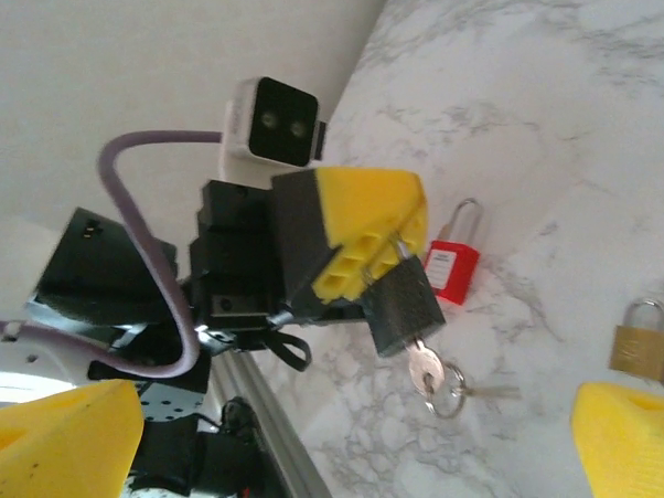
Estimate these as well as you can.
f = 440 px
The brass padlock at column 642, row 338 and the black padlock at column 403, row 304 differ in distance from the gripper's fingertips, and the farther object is the brass padlock.
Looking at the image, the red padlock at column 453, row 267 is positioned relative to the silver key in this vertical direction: up.
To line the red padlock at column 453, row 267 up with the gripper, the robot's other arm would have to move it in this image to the left.
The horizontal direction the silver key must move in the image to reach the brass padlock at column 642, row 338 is right.
